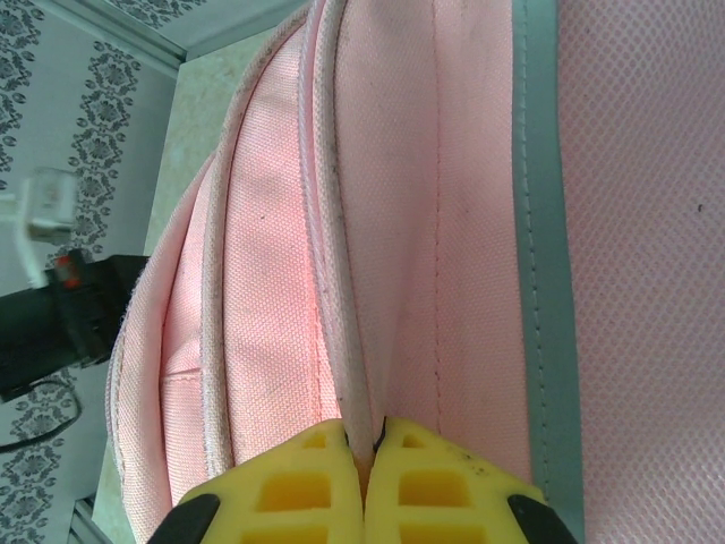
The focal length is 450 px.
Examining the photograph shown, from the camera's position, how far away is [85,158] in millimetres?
656

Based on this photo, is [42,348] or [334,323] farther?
[42,348]

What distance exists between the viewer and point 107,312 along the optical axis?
281 mm

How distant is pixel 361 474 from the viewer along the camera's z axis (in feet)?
0.231

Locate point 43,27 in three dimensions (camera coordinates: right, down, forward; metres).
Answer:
(-0.436, -0.340, 0.603)

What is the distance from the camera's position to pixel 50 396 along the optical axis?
647mm

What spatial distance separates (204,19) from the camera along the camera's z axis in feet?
2.029

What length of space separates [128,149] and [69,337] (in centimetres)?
53.1

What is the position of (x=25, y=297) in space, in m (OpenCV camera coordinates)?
(-0.205, 0.013, 0.268)

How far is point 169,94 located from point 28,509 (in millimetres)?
672

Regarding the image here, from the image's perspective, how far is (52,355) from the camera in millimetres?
267

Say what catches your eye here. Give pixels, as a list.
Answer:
- student bag (453,227)

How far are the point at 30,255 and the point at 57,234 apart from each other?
0.025 metres

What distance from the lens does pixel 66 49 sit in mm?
626

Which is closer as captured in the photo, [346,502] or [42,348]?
[346,502]

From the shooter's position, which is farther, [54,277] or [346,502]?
[54,277]

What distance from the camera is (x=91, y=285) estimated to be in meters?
0.275

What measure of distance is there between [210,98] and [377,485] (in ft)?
2.170
